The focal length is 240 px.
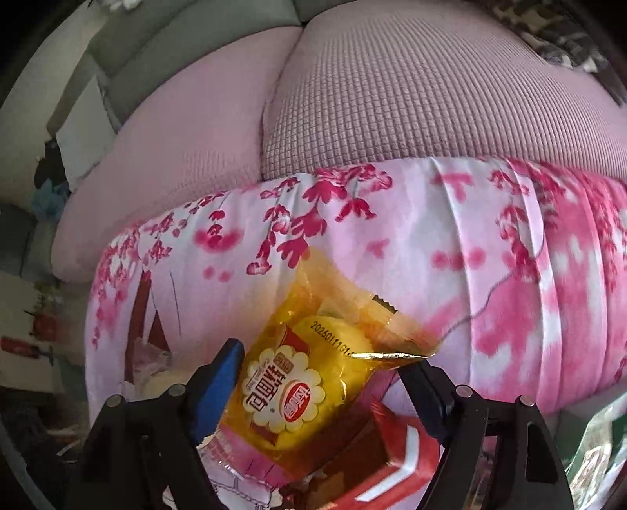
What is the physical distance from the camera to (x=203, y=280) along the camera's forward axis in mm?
161

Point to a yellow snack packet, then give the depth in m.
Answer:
[310,377], 0.087 m

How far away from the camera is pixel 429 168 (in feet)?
0.427

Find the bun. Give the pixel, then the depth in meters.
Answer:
(161,385), 0.112 meters

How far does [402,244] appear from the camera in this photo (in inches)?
4.83

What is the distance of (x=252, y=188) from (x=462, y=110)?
180 millimetres

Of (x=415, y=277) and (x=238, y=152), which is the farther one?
(x=238, y=152)

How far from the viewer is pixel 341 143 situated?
0.168 m

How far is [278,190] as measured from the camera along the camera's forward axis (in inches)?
6.48

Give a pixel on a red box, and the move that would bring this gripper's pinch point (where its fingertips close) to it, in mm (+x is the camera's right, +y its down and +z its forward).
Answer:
[396, 451], offset (28, 28, -61)

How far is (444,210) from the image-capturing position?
0.120 metres

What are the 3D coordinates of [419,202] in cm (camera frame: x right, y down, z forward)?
(5.8, -4.3, 12.6)

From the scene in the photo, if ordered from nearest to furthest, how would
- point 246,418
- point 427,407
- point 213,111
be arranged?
1. point 427,407
2. point 246,418
3. point 213,111

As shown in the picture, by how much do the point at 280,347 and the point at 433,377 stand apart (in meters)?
0.063

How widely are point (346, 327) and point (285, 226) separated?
83 mm

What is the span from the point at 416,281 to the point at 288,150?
0.536 ft

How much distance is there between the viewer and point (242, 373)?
103 mm

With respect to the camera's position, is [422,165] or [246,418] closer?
[246,418]

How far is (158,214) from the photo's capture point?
240 millimetres

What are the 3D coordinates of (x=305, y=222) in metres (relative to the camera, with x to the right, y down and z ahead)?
(-0.008, -0.033, 0.145)
